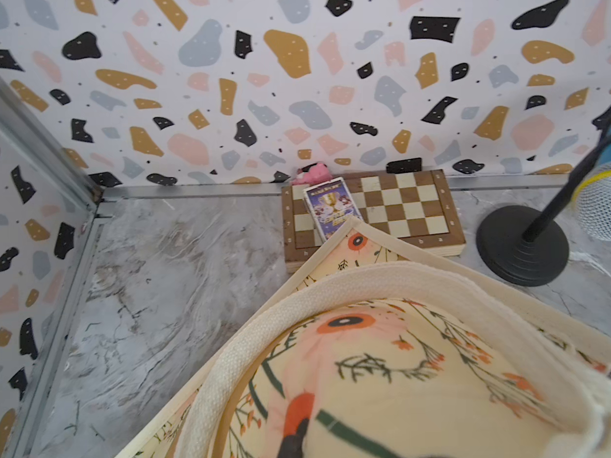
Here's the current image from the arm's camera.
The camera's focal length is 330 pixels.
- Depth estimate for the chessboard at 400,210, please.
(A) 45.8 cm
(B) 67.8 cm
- (A)
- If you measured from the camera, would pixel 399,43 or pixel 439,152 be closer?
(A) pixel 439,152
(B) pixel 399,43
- (B)
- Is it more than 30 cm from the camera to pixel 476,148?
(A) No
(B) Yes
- (B)
